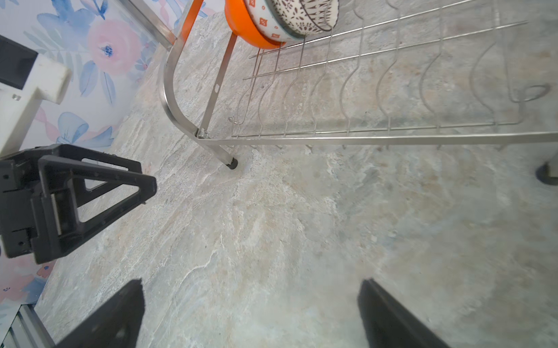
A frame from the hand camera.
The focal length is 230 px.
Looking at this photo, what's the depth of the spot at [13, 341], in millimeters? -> Approximately 413 mm.
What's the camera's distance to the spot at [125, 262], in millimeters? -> Approximately 361 mm.
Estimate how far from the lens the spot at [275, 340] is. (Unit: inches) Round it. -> Approximately 9 in.
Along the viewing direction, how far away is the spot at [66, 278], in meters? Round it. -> Approximately 0.41 m.
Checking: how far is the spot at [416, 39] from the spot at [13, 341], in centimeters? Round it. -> Approximately 86 cm.
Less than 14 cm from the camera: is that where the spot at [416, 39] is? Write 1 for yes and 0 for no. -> 0
